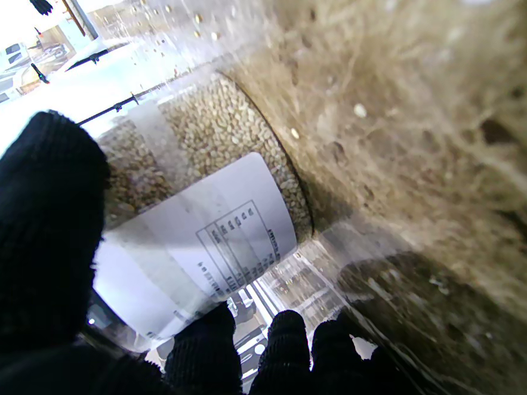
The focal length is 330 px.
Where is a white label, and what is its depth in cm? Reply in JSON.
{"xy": [201, 245], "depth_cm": 10.1}
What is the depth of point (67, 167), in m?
0.068
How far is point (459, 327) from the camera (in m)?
0.074
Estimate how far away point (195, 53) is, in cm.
12.9
